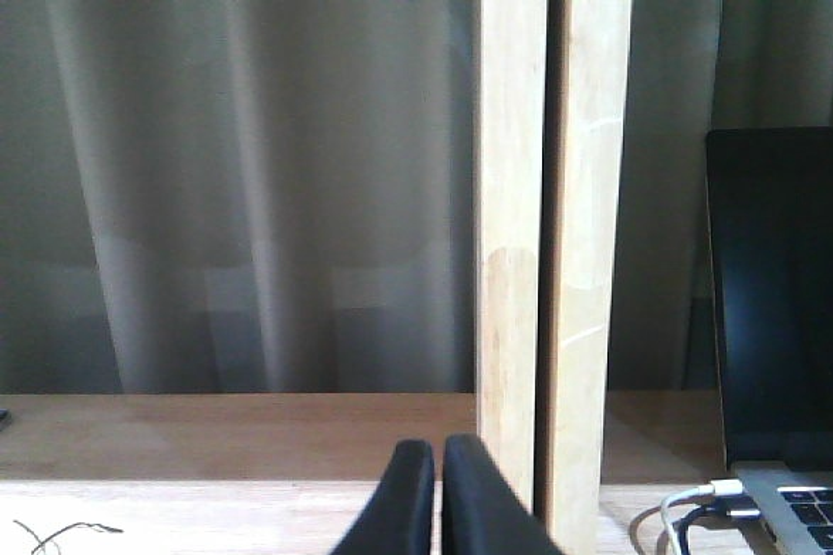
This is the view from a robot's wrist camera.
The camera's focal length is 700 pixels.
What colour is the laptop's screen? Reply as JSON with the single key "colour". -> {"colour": "black"}
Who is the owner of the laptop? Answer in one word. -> Unknown
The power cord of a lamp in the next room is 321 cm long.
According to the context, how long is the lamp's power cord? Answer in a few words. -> 321 cm long
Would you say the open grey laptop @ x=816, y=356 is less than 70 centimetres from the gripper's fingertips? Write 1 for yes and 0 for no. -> 1
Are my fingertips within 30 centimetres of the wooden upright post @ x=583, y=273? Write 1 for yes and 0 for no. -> 1
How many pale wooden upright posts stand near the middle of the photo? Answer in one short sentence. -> There are two pale wooden upright posts.
